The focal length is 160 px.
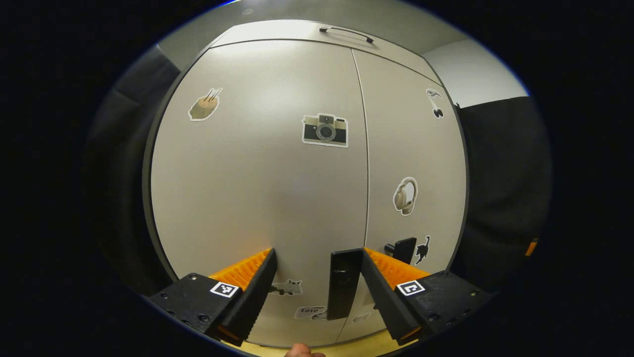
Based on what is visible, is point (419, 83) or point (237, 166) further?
point (419, 83)

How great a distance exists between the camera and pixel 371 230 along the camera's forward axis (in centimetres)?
15.4

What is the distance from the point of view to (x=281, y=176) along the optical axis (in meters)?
0.137

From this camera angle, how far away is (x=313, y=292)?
13.8cm

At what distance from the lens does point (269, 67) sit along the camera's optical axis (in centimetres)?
13.6

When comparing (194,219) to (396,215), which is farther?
(396,215)

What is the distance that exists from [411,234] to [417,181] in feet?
0.255

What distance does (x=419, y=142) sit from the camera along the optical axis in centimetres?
17.6

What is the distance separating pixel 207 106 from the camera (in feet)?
0.394

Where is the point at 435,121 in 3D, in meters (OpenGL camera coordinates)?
(0.197, 0.113, -0.189)

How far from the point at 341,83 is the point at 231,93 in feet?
0.417

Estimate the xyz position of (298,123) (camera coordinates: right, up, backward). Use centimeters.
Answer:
(-1.7, 6.3, -14.1)

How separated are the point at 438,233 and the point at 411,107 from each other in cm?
22.1

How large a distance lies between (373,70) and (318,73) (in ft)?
0.307

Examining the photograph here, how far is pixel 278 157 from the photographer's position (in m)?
0.136

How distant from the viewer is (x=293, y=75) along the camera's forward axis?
0.468 feet

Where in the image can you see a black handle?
[345, 33]
